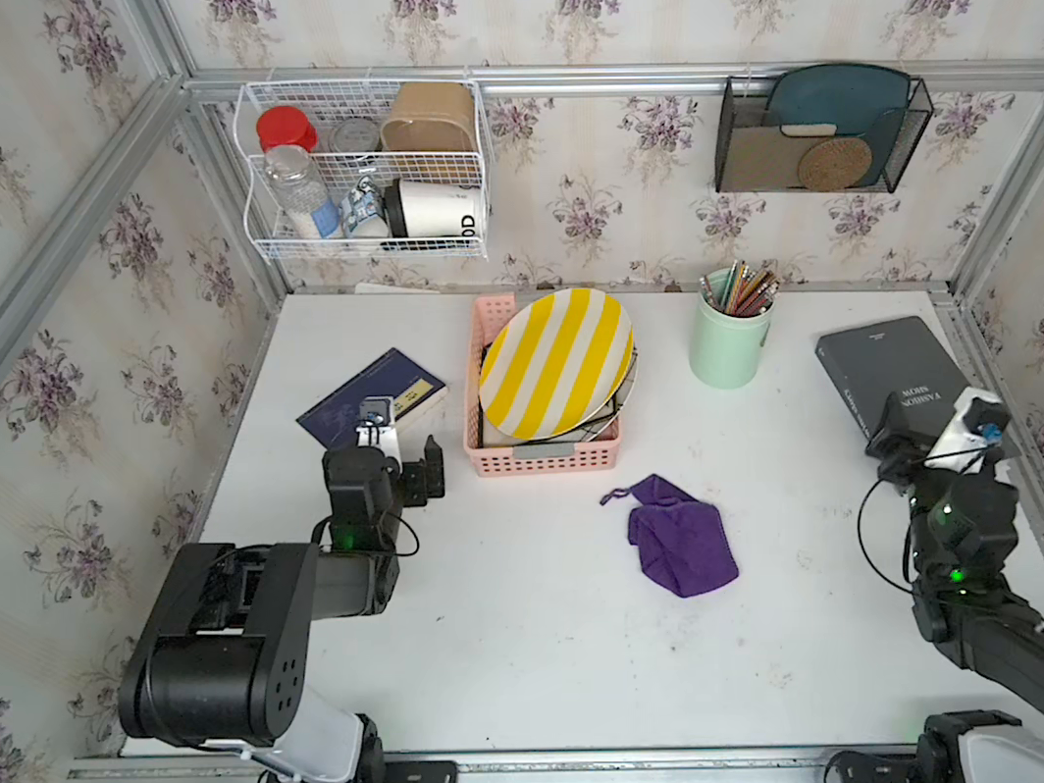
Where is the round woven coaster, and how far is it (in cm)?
(827, 164), 99.1 cm
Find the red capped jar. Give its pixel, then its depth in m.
(276, 127), 0.933 m
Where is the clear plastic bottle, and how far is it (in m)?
(294, 185), 0.876 m
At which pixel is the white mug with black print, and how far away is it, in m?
(411, 207), 0.939 m
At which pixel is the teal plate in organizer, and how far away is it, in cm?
(811, 100), 93.9 cm
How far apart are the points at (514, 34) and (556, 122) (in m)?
0.138
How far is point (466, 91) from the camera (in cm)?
94.5
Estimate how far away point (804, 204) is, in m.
1.166
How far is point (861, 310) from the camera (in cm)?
120.5
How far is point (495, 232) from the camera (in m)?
1.196
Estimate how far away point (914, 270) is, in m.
1.266
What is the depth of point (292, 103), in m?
0.957
